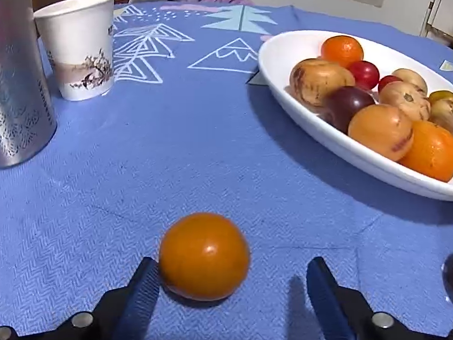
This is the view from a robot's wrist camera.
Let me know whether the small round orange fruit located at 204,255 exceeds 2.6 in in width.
no
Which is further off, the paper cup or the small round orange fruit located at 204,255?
the paper cup
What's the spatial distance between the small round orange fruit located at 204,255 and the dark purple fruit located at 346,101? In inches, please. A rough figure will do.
approx. 5 in
